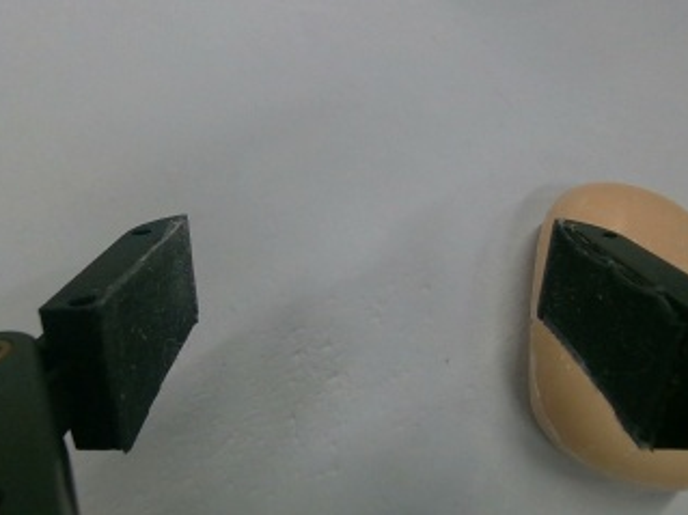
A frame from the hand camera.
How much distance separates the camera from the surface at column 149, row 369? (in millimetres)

about 83 mm

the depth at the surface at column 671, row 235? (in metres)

about 0.147 m

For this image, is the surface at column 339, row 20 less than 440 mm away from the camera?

yes

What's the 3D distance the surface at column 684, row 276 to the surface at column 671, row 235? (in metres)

about 0.082 m

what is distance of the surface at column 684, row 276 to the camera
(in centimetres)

about 7.9 cm

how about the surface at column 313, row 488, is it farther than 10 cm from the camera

yes

